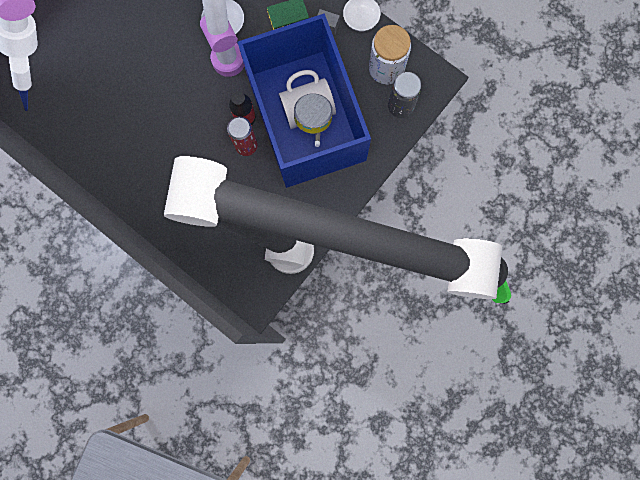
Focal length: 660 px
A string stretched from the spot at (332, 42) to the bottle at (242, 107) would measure 0.8 ft.
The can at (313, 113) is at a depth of 4.7 ft.
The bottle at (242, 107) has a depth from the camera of 4.8 ft.
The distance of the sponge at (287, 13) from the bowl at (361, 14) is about 0.6 ft.
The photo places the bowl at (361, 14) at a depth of 5.3 ft.
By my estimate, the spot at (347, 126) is 5.1 ft from the camera.
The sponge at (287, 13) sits 5.2 ft from the camera.
